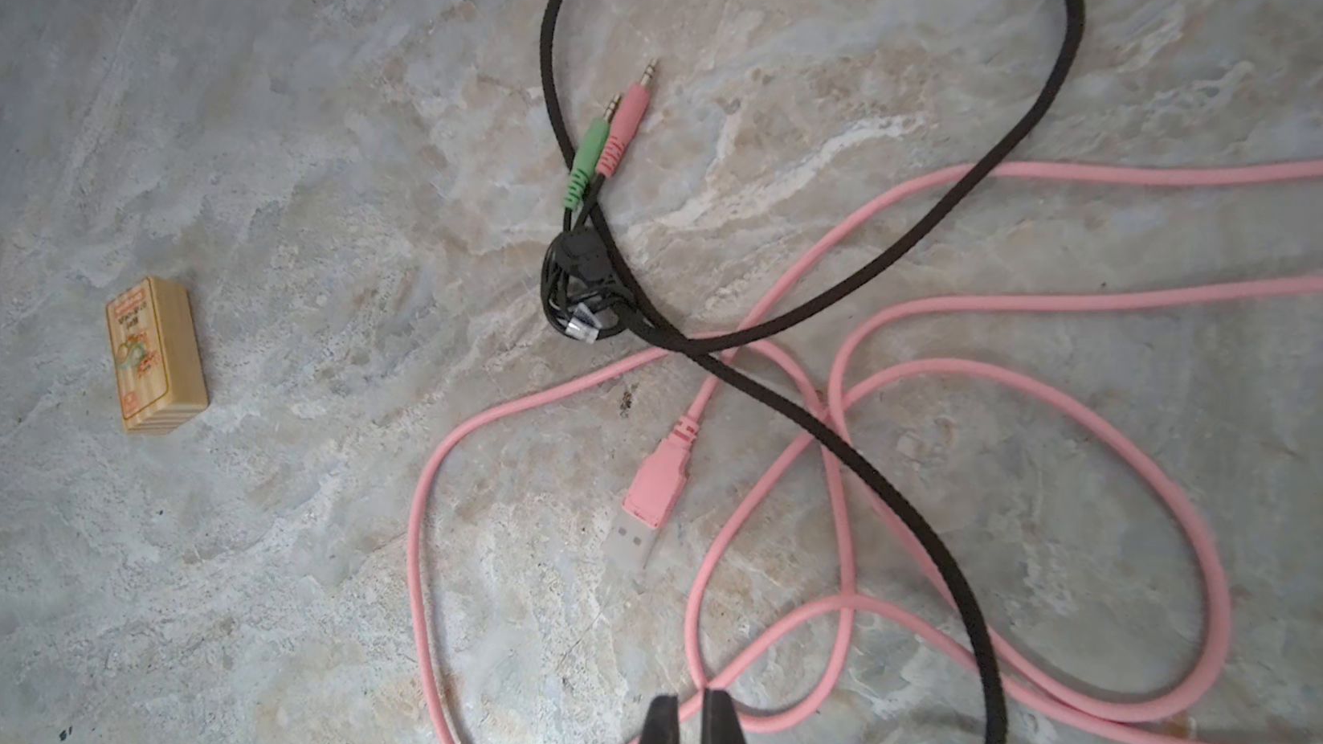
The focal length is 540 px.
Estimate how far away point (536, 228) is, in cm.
21.2
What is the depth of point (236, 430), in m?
0.233
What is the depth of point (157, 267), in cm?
26.0
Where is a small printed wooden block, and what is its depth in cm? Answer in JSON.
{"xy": [159, 374], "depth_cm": 22.9}
